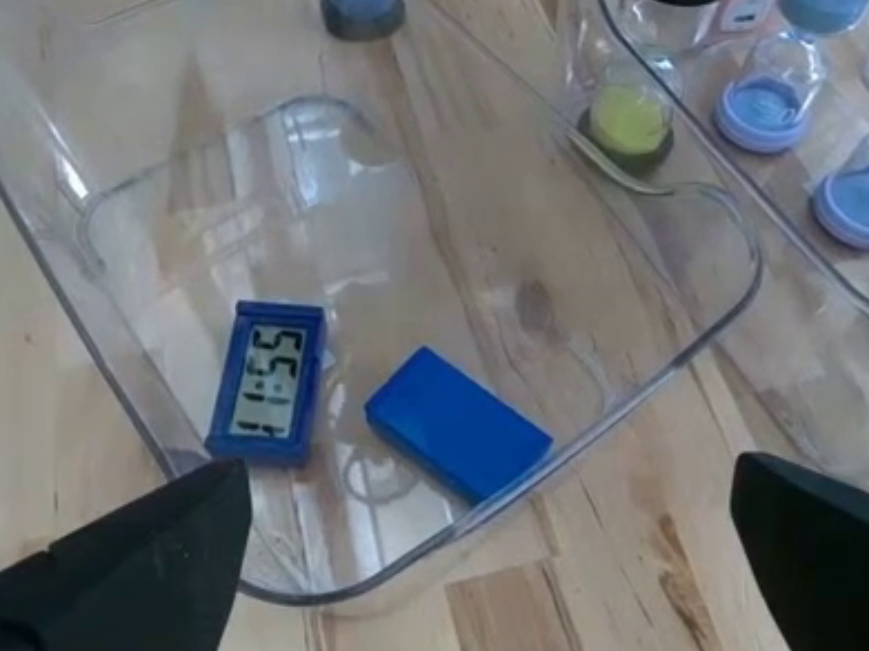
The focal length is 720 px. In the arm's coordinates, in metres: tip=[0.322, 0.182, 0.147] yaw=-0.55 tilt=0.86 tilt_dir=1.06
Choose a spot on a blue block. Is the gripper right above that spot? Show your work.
Blue block: at (436, 414)
Where the gripper would land: (493, 632)
Gap right in the picture ≈ -0.018 m
Gap up in the picture ≈ 0.072 m
Picture right, in the arm's axes = (cos(yaw), sin(yaw)) = (cos(-0.55), sin(-0.55)) = (0.853, -0.523)
Picture up, in the arm's axes = (-sin(yaw), cos(yaw)) = (0.523, 0.853)
Move = gap right × picture right + gap up × picture up = -0.018 × (0.853, -0.523) + 0.072 × (0.523, 0.853) = (0.022, 0.071) m
Target = tip + move = (0.322, 0.182) + (0.022, 0.071) = (0.344, 0.253) m
Length of the move = √(0.022² + 0.071²) = 0.074 m
Lined up (within 0.02 m)? 0.074 ≥ 0.02, so no
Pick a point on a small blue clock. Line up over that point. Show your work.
Small blue clock: at (263, 412)
Where the gripper would land: (493, 632)
Gap right in the picture ≈ -0.081 m
Gap up in the picture ≈ 0.073 m
Picture right, in the arm's axes = (cos(yaw), sin(yaw)) = (cos(-0.55), sin(-0.55)) = (0.853, -0.523)
Picture up, in the arm's axes = (-sin(yaw), cos(yaw)) = (0.523, 0.853)
Move = gap right × picture right + gap up × picture up = -0.081 × (0.853, -0.523) + 0.073 × (0.523, 0.853) = (-0.031, 0.105) m
Target = tip + move = (0.322, 0.182) + (-0.031, 0.105) = (0.291, 0.287) m
Length of the move = √((-0.031)² + 0.105²) = 0.109 m
Already lined up (within 0.02 m)? 0.109 ≥ 0.02, so no
